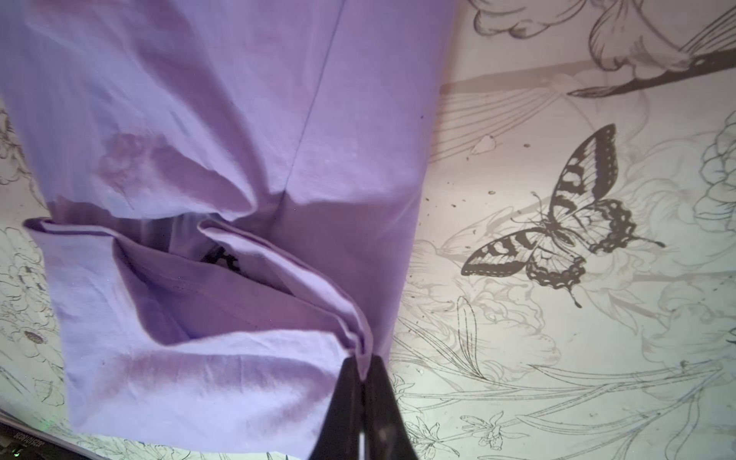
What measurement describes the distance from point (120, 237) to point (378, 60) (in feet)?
0.553

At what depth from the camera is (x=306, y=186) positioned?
4.95 inches

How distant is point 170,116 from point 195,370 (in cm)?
13.1

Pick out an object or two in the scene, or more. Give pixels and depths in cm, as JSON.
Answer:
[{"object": "cloth", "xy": [239, 99], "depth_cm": 11.9}]

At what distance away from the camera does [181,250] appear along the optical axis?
151mm

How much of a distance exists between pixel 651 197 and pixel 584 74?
0.063 meters

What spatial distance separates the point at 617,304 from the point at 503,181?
0.092 meters

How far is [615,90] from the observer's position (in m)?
0.109

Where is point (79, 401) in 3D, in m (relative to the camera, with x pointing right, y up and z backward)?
(-0.212, -0.124, -0.194)

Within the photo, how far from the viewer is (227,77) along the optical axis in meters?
0.118

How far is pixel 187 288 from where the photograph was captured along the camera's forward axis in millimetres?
148

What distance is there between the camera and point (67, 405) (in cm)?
19.7

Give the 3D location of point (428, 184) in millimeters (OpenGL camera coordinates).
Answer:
(35, 20, -137)

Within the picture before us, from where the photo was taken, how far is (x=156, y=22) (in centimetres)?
11.0

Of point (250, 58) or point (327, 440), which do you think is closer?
point (327, 440)

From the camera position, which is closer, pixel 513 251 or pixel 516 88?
pixel 516 88

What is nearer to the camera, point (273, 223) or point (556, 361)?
point (273, 223)

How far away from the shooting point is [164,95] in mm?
114
